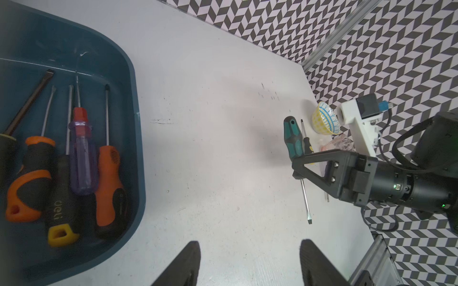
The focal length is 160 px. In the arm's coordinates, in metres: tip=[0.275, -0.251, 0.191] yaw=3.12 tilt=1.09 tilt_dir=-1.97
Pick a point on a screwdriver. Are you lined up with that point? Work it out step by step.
Screwdriver: at (110, 194)
Where the gripper would land if it went straight down: (169, 243)
Gap right in the image ≈ -0.080 m
Gap up in the image ≈ 0.046 m
Image right, in the arm's axes = (cos(yaw), sin(yaw)) = (cos(3.12), sin(3.12)) = (-1.000, 0.022)
Image up, in the arm's axes = (-sin(yaw), cos(yaw)) = (-0.022, -1.000)
Move = gap right × image right + gap up × image up = -0.080 × (-1.000, 0.022) + 0.046 × (-0.022, -1.000) = (0.079, -0.048) m
Goal = tip + move = (0.275, -0.251) + (0.079, -0.048) = (0.354, -0.299) m
Distance to move = √(0.079² + (-0.048)²) = 0.092 m
Lined up (within 0.02 m)? 0.092 ≥ 0.02, so no
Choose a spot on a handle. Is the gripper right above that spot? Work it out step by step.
Handle: at (62, 217)
Where the gripper would land if it went straight down: (169, 243)
Gap right in the image ≈ -0.110 m
Gap up in the image ≈ 0.021 m
Image right, in the arm's axes = (cos(yaw), sin(yaw)) = (cos(3.12), sin(3.12)) = (-1.000, 0.022)
Image up, in the arm's axes = (-sin(yaw), cos(yaw)) = (-0.022, -1.000)
Move = gap right × image right + gap up × image up = -0.110 × (-1.000, 0.022) + 0.021 × (-0.022, -1.000) = (0.110, -0.023) m
Goal = tip + move = (0.275, -0.251) + (0.110, -0.023) = (0.385, -0.274) m
Distance to move = √(0.110² + (-0.023)²) = 0.112 m
Lined up (within 0.02 m)? 0.112 ≥ 0.02, so no
